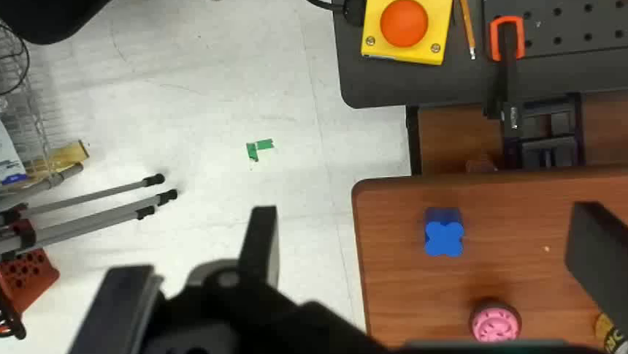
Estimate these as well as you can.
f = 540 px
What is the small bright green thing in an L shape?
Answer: Pieces of green tape
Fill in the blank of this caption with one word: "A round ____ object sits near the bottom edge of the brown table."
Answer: Pink
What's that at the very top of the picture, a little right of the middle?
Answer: It's a yellow box with a big round orange-red button on it.
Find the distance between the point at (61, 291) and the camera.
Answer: 1.70 m.
